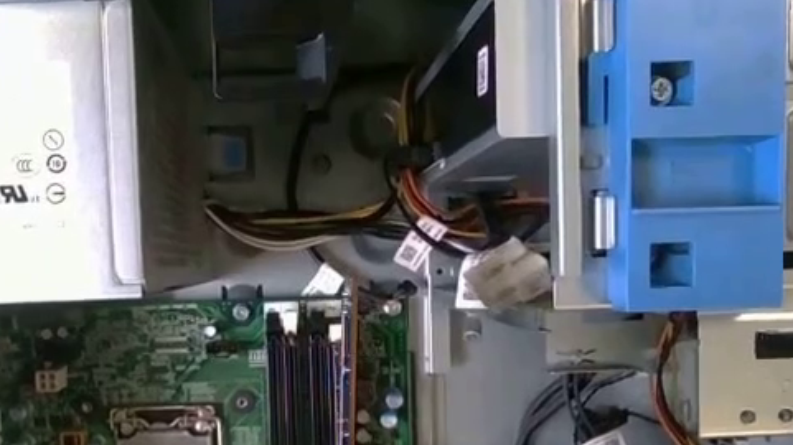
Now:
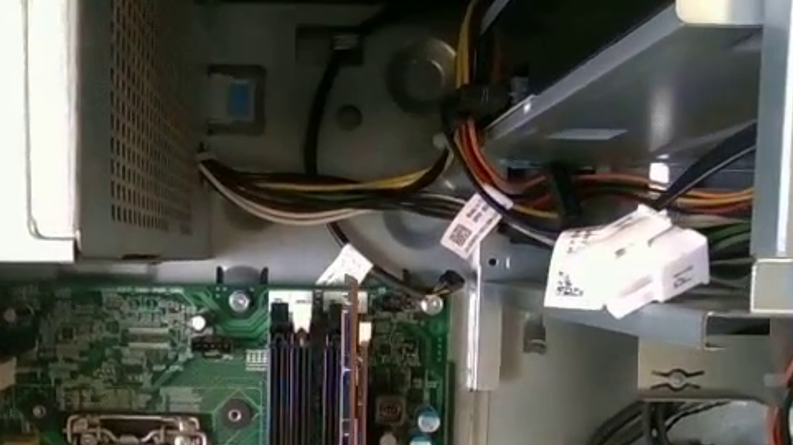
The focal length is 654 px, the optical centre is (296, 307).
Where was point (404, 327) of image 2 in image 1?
[372, 326]
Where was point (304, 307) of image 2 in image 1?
[291, 314]
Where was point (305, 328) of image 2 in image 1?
[293, 331]
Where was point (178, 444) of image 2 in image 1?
[199, 427]
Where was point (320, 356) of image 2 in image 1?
[306, 352]
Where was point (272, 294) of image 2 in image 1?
[267, 305]
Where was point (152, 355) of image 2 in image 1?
[174, 358]
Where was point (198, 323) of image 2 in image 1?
[210, 331]
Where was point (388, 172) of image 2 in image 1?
[354, 204]
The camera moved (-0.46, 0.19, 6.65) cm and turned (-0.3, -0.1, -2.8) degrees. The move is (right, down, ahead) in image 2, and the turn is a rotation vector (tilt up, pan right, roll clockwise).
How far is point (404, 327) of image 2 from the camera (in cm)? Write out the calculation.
Match in image 1: (372, 326)
Lens distortion: small
With the camera's turn undone = (372, 326) rotated by (0.3, 0.1, 2.8) degrees = (372, 326)
Shift in x = 372 - 404 = -32 px
Pixels from centre = 372 - 296 = 76 px
Depth = (focal length × move right - pixels from centre × move ahead) / shift = (654 × (-0.46) - 76 × 6.65) / (-32) = (-300.84 - 505.4) / (-32) = -806.24 / (-32) = 25.2 cm
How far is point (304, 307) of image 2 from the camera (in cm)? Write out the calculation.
Match in image 1: (291, 314)
Lens distortion: small
With the camera's turn undone = (291, 314) rotated by (0.3, 0.1, 2.8) degrees = (292, 310)
Shift in x = 292 - 304 = -12 px
Pixels from centre = 292 - 296 = -4 px
Depth = (focal length × move right - pixels from centre × move ahead) / shift = (654 × (-0.46) - (-4) × 6.65) / (-12) = (-300.84 - (-26.6)) / (-12) = -274.24 / (-12) = 22.9 cm
